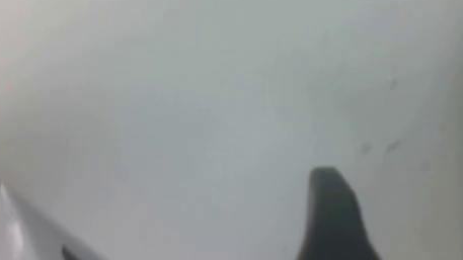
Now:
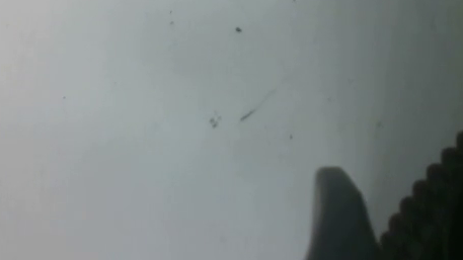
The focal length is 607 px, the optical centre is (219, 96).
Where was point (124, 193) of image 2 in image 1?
[304, 168]
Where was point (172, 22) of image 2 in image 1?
[365, 47]
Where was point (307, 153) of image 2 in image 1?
[457, 160]
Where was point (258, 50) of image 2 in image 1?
[430, 77]
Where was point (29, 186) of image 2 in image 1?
[232, 152]
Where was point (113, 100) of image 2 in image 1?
[308, 98]
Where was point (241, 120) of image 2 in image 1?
[407, 128]
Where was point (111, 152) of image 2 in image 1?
[300, 136]
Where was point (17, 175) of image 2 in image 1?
[224, 142]
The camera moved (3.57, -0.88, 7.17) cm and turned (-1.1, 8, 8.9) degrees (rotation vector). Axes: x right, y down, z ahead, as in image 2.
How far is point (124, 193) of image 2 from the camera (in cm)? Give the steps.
Same point in image 1: (304, 168)
Lens distortion: small
Without the rotation = (304, 168) rotated by (1.1, -8, -8.9) degrees = (228, 148)
Shift in x = 228 - 124 = 104 px
Pixels from centre = 228 - 219 = 9 px
Depth = (focal length · move right - pixels from centre · move ahead) / shift = (607 · 3.57 - 9 · 7.17) / 104 = (2166.99 - 64.53) / 104 = 2102.46 / 104 = 20.2 cm
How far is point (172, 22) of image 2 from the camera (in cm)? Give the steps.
Same point in image 1: (365, 47)
Lens distortion: small
Without the rotation = (365, 47) rotated by (1.1, -8, -8.9) degrees = (268, 21)
Shift in x = 268 - 172 = 96 px
Pixels from centre = 268 - 219 = 49 px
Depth = (focal length · move right - pixels from centre · move ahead) / shift = (607 · 3.57 - 49 · 7.17) / 96 = (2166.99 - 351.33) / 96 = 1815.66 / 96 = 18.9 cm
